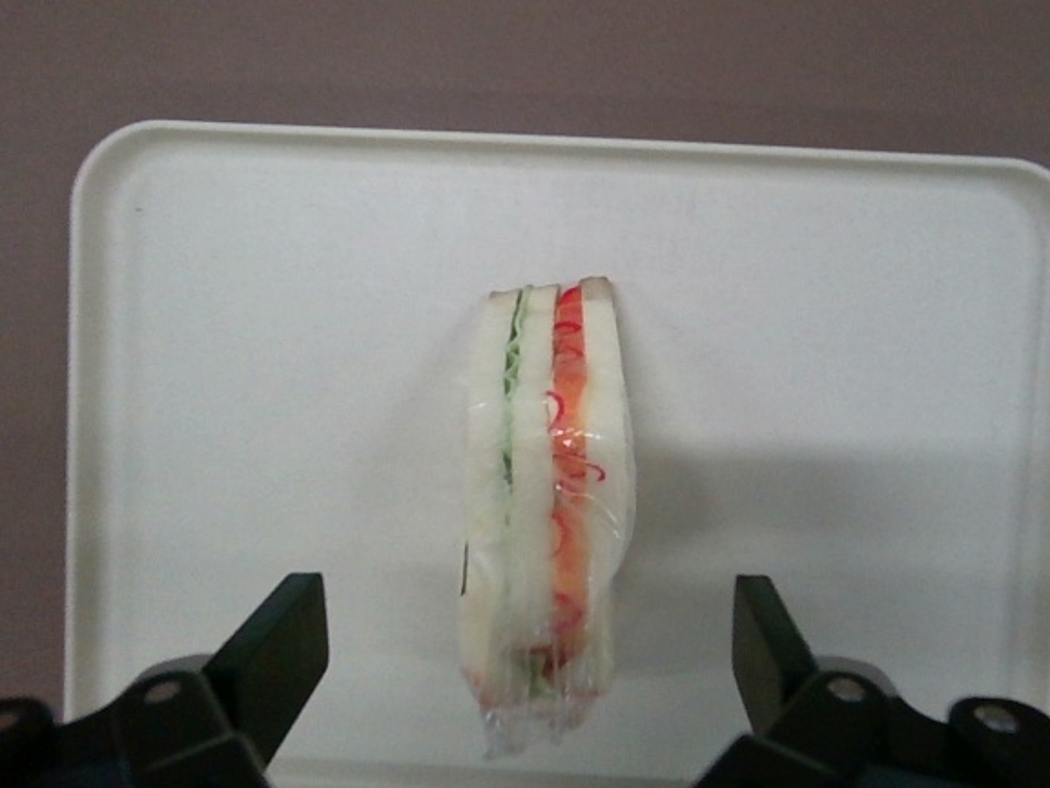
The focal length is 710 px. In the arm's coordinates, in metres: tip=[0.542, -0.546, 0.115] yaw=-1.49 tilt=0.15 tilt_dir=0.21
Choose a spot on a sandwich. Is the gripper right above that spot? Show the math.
Sandwich: at (549, 515)
Where the gripper would land: (541, 566)
Gap right in the picture ~ 0.002 m
Gap up in the picture ~ 0.011 m
Picture right, in the arm's axes = (cos(yaw), sin(yaw)) = (cos(-1.49), sin(-1.49)) = (0.081, -0.997)
Picture up, in the arm's axes = (-sin(yaw), cos(yaw)) = (0.997, 0.081)
Move = gap right * picture right + gap up * picture up = 0.002 * (0.081, -0.997) + 0.011 * (0.997, 0.081) = (0.011, -0.001) m
New position = tip + move = (0.542, -0.546) + (0.011, -0.001) = (0.553, -0.547) m
Distance to move = sqrt(0.011**2 + (-0.001)**2) = 0.011 m
Lined up (within 0.02 m)? 0.011 < 0.02, so yes
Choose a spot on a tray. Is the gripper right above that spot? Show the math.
Tray: at (274, 371)
Where the gripper would land: (541, 566)
Gap right in the picture ~ -0.109 m
Gap up in the picture ~ 0.048 m
Picture right, in the arm's axes = (cos(yaw), sin(yaw)) = (cos(-1.49), sin(-1.49)) = (0.081, -0.997)
Picture up, in the arm's axes = (-sin(yaw), cos(yaw)) = (0.997, 0.081)
Move = gap right * picture right + gap up * picture up = -0.109 * (0.081, -0.997) + 0.048 * (0.997, 0.081) = (0.039, 0.113) m
New position = tip + move = (0.542, -0.546) + (0.039, 0.113) = (0.581, -0.433) m
Distance to move = sqrt(0.039**2 + 0.113**2) = 0.120 m
Lined up (within 0.02 m)? 0.120 >= 0.02, so no
